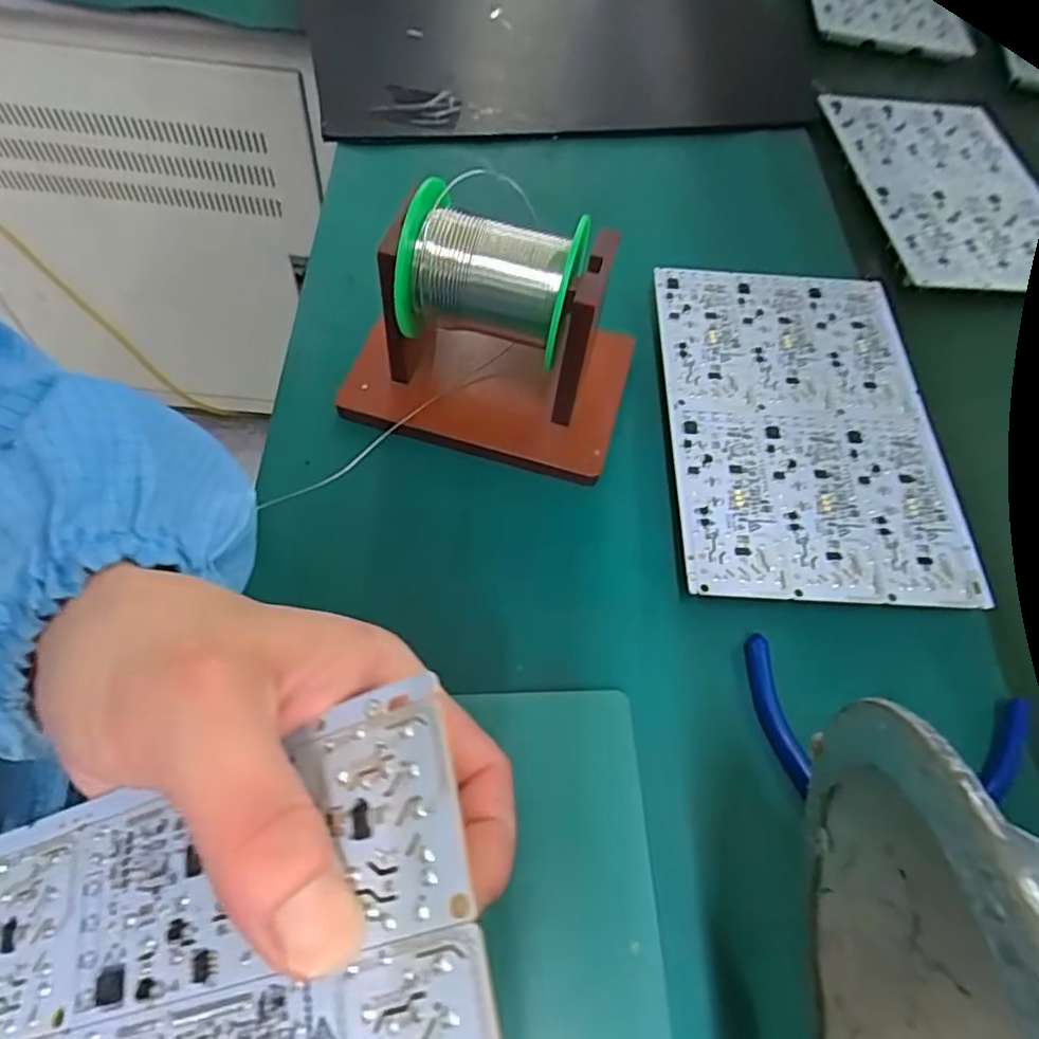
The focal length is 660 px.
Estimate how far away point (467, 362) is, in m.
0.271
